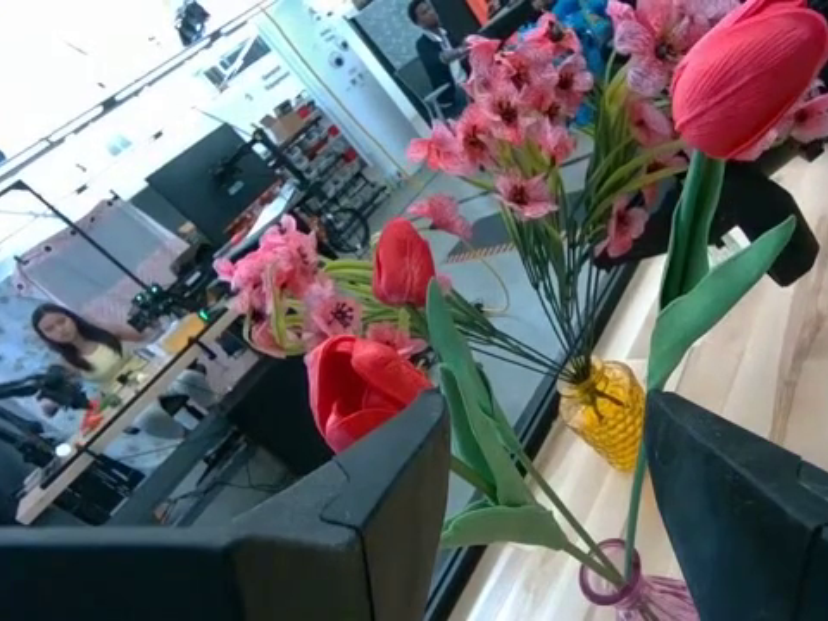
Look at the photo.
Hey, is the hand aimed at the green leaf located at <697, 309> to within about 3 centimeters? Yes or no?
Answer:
no
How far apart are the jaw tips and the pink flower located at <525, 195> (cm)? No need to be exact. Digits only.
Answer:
19
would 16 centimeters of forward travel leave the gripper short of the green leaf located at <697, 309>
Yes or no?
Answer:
no
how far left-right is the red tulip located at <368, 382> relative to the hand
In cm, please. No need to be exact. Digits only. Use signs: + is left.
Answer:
+4
